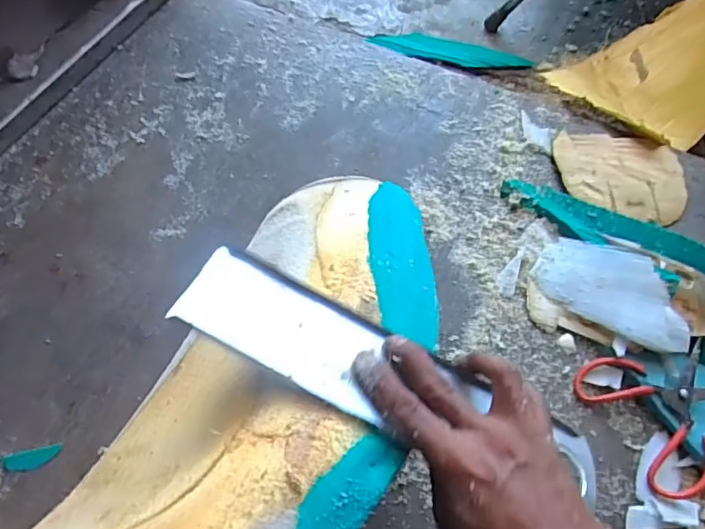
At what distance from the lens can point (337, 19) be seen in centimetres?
113.9

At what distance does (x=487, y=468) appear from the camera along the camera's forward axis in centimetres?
30.8

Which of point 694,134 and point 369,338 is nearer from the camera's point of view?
point 369,338

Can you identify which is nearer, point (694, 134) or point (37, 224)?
point (37, 224)

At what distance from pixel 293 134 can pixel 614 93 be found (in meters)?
0.543

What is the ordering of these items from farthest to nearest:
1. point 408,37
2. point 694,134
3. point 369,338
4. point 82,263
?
point 408,37 > point 694,134 > point 82,263 > point 369,338

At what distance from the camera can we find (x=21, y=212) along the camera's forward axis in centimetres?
75.5

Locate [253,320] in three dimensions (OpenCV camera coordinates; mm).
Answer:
(-65, 36, 355)

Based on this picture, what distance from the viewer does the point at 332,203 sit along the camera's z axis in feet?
1.745

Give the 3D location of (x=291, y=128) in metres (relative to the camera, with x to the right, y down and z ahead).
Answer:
(-0.093, -0.207, 0.824)

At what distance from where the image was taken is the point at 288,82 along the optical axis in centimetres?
86.7

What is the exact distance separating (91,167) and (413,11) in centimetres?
73.2

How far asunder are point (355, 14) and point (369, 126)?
449mm

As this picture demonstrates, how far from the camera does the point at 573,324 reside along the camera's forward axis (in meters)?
0.653

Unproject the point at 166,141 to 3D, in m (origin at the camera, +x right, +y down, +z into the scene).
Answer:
(-0.279, -0.184, 0.815)

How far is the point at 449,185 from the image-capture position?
2.517 ft

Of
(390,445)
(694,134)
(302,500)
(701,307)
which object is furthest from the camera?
(694,134)

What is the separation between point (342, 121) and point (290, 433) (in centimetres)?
60.3

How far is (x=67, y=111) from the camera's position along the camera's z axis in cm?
84.2

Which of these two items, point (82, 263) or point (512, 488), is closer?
point (512, 488)

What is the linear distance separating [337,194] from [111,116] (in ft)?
1.592

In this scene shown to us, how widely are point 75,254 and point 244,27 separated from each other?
48.5 cm

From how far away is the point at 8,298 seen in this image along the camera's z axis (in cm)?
69.0
